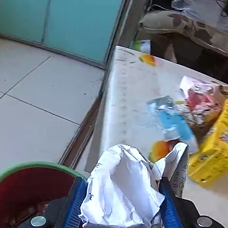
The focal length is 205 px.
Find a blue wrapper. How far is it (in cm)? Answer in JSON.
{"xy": [171, 121], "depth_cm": 21.0}
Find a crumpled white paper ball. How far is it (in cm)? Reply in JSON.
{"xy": [124, 198], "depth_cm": 9.4}
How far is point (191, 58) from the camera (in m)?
1.435
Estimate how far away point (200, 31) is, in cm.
83.4
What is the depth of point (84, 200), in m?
0.104
